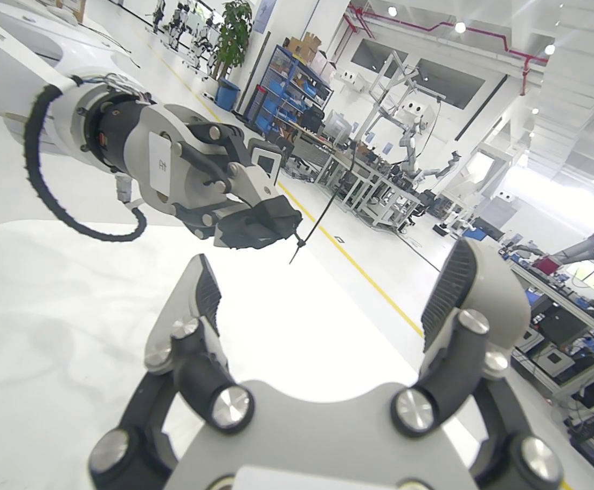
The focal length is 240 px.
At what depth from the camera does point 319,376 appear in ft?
1.36

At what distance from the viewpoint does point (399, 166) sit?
3933mm

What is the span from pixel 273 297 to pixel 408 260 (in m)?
3.62

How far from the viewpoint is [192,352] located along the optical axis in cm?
7.7

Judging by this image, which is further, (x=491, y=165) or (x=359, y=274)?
(x=491, y=165)

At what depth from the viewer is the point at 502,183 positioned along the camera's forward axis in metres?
5.09

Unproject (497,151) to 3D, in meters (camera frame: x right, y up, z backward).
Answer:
(4.670, 2.181, -4.995)

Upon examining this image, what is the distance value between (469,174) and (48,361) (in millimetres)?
6842

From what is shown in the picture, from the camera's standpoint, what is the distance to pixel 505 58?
13.408 ft

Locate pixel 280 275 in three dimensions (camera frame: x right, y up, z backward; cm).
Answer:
(-3.5, -7.3, -58.7)

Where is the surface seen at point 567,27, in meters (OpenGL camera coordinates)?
(3.643, 2.938, -2.716)

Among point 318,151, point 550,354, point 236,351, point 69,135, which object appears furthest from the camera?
point 318,151

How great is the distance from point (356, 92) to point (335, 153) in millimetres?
2469

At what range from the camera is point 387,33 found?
5.68 metres

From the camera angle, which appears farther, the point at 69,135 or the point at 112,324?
the point at 112,324

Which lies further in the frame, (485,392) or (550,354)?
(550,354)

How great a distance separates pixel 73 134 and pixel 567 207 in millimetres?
7466

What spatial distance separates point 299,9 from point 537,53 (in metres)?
4.22

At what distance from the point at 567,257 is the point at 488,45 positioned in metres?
4.55

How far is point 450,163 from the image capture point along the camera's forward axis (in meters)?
4.01

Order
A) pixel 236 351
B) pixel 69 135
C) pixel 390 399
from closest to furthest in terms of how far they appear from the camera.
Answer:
pixel 390 399, pixel 69 135, pixel 236 351

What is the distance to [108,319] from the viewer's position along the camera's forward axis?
13.26 inches

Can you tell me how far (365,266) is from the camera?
2655mm
